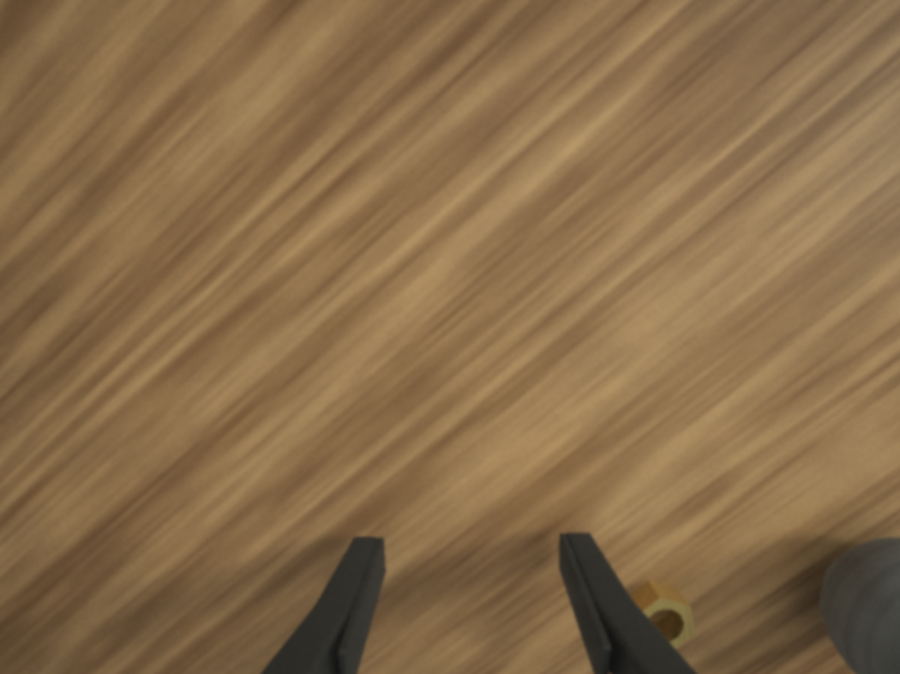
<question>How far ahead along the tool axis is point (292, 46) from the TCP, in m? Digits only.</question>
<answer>0.009</answer>
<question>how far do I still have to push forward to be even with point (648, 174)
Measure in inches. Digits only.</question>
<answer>0.3</answer>
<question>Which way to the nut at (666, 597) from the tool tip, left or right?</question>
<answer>right</answer>
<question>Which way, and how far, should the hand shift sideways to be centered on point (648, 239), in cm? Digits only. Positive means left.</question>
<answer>-4.7</answer>
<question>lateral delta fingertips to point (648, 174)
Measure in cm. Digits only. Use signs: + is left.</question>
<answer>-4.6</answer>
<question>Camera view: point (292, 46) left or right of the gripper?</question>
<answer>left</answer>
